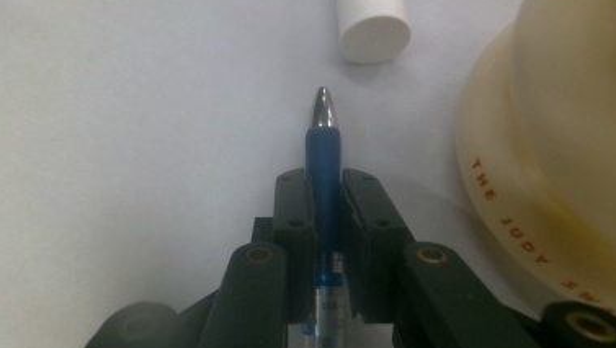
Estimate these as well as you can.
Prompt: If I'm looking through this camera, how far away is the blue pen at 322,144? [centimeters] No need to be exact.
Response: ~9 cm

Prompt: Which one is closer to the lens, point 66,124 or the cup at 567,144, in this image?
Response: the cup at 567,144

Prompt: Next, the distance between the cup at 567,144 and the blue pen at 322,144. [centimeters] No need to be exact.
Response: ~5 cm

Prompt: Check whether the distance from the camera to point 255,146 is below 30 cm.
Response: yes

Prompt: Depth estimate for point 200,124, please. [centimeters] No need to be exact.
Response: ~13 cm

Prompt: Out of point 299,75 and point 103,250, which is closer in?
Response: point 103,250

Prompt: Say how far point 66,124 is from point 299,75. [centimeters] No need to be exact.
Response: ~9 cm

